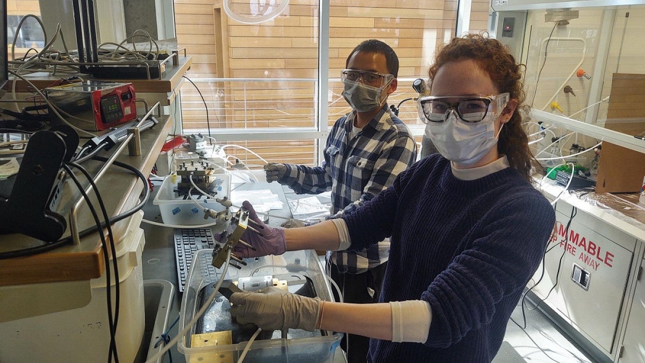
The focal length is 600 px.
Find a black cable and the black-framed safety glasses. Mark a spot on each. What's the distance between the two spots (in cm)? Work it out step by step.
Black cable: at (544, 269), depth ~ 241.2 cm
Black-framed safety glasses: at (460, 106), depth ~ 115.3 cm
Gap in the image plane ~ 80.5 cm
Depth gap = 241.2 - 115.3 = 125.9 cm
Straight-line distance = sqrt(gap in the image plane**2 + depth gap**2) = sqrt(80.5**2 + 125.9**2) = 149.4 cm
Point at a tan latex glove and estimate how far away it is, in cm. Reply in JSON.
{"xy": [276, 309], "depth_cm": 105.0}
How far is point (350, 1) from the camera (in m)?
3.06
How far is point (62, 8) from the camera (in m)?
2.05
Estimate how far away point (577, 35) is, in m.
2.54
